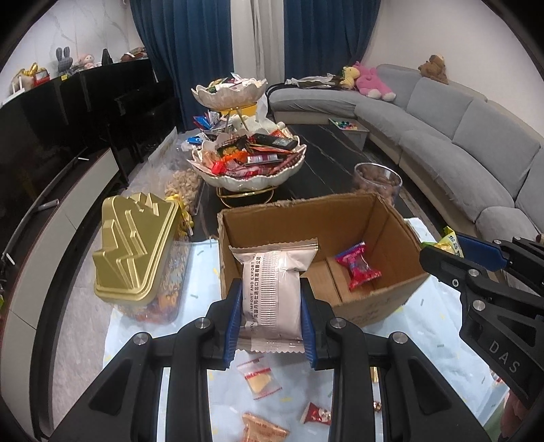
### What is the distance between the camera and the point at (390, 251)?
10.8 inches

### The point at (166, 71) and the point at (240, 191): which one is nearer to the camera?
the point at (240, 191)

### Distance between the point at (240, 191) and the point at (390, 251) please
12.6 inches

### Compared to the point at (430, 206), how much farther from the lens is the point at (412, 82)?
10.7 inches

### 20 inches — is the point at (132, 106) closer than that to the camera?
no

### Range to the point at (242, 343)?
3.9 inches

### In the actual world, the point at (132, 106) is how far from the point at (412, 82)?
100.4 inches

